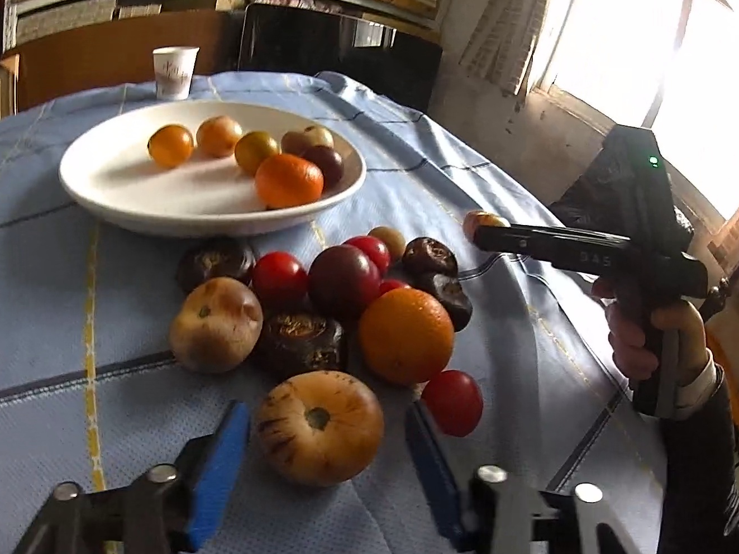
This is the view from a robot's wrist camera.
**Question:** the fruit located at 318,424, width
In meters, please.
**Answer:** 0.046 meters

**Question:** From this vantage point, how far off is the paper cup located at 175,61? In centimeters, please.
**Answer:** 35.9 centimeters

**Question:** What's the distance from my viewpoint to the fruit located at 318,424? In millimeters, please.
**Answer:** 118 millimeters

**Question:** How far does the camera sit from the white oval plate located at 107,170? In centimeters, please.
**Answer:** 22.9 centimeters

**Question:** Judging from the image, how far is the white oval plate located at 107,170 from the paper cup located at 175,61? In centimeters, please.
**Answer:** 28.7 centimeters

